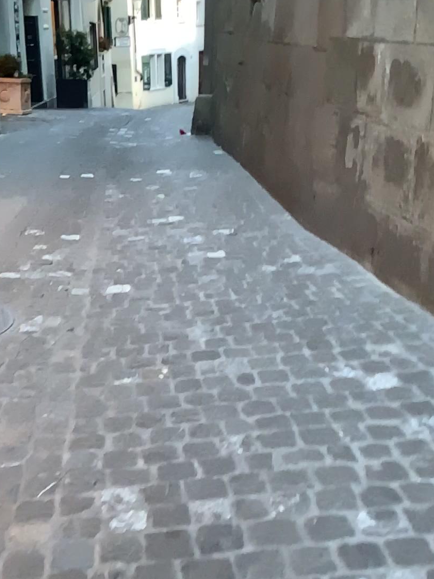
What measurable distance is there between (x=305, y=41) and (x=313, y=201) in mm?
911

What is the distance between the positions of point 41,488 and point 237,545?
0.58m

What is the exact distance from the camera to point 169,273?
4.04 meters

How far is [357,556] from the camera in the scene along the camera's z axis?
1914mm

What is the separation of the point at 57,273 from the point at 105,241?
588mm

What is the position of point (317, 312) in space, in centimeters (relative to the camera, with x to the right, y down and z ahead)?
(41, 10, 345)

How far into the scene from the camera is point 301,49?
16.0 feet

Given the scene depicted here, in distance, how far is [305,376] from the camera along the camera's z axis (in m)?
2.86

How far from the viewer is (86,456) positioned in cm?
240

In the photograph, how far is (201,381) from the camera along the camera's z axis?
2.86 metres

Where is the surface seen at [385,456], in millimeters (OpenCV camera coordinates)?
(461, 458, 2335)

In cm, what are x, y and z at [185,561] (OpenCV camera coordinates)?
(-7, 62, 192)

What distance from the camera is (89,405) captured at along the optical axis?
272 cm

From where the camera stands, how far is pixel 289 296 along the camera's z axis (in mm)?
3650

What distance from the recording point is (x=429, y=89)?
3357 millimetres
